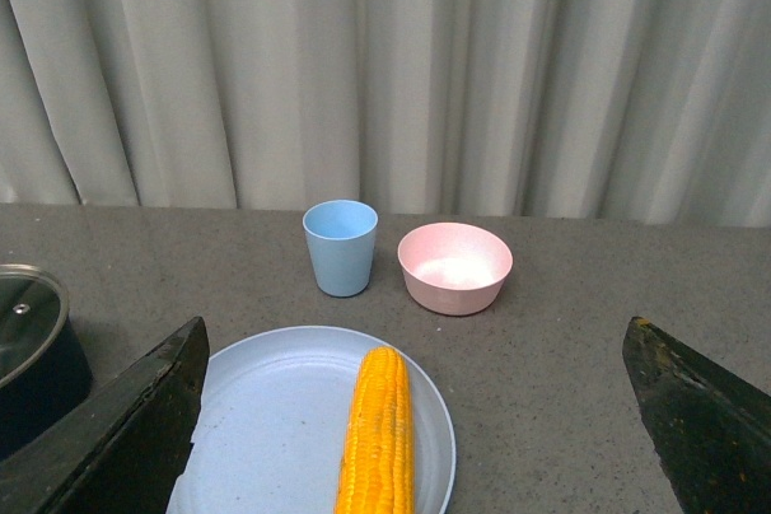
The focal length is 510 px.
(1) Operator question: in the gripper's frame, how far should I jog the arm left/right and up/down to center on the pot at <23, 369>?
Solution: Left by 9.9 in / down by 8.0 in
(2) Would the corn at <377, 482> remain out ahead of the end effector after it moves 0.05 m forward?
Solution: Yep
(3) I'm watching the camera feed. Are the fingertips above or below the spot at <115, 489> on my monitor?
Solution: Above
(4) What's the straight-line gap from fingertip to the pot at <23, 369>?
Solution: 14.5 in
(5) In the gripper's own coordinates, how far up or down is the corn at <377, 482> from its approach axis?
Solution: Down by 9.1 in
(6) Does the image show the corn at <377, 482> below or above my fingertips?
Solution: Below
